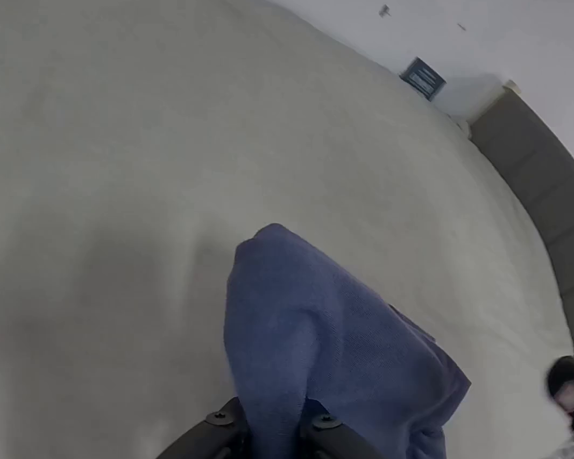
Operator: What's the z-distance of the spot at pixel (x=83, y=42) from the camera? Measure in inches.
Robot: 9.5
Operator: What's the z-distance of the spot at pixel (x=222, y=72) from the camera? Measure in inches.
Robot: 13.0
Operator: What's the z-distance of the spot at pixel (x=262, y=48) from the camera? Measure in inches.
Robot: 17.6
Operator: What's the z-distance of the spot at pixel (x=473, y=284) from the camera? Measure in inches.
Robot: 15.0
